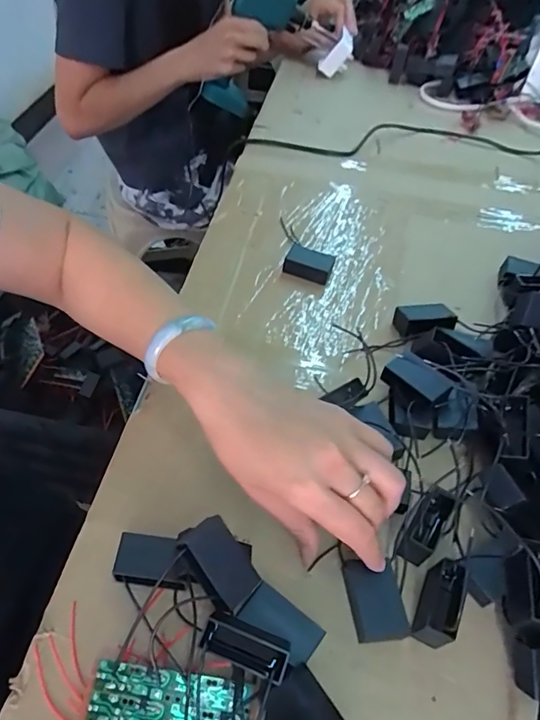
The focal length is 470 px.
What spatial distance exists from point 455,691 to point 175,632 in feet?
0.567

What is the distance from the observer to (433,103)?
0.827 meters

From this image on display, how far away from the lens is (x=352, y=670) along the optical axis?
0.874 ft

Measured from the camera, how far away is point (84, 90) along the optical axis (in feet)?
2.713

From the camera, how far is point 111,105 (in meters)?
0.835

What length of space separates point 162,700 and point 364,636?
0.423ft

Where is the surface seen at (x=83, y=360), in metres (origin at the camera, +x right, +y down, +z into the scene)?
(-0.360, 0.004, 0.865)

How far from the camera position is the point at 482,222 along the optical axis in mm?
616

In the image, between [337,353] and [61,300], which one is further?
[337,353]

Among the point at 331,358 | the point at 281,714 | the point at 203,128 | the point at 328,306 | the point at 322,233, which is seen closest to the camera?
the point at 281,714

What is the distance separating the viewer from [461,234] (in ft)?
2.044

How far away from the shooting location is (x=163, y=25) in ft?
2.666

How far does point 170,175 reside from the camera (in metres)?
0.983

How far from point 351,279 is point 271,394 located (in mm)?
251

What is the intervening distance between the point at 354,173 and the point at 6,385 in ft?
2.413

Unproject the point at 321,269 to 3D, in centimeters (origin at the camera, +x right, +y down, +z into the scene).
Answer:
(4.9, -8.8, 50.3)

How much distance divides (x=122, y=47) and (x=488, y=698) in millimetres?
969

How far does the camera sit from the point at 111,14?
798 mm

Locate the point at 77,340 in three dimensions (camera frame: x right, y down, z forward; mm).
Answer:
(-386, -35, 906)

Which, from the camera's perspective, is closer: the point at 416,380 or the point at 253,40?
the point at 416,380

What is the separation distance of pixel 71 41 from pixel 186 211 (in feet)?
1.095

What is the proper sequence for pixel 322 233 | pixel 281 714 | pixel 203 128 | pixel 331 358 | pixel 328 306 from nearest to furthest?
pixel 281 714 < pixel 331 358 < pixel 328 306 < pixel 322 233 < pixel 203 128

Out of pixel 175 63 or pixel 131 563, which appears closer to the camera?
pixel 131 563
